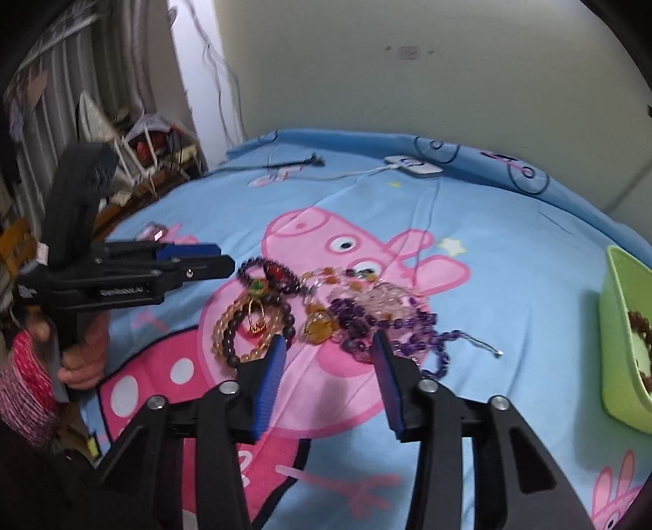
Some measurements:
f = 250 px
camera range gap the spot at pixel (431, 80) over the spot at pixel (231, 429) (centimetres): 22.0
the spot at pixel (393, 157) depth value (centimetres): 38.9
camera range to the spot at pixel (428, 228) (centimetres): 24.3
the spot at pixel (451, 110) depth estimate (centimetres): 29.8
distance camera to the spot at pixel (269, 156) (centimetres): 50.7
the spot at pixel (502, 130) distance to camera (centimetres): 26.0
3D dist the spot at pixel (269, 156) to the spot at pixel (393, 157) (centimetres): 28.0
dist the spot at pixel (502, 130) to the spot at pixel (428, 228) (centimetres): 23.6
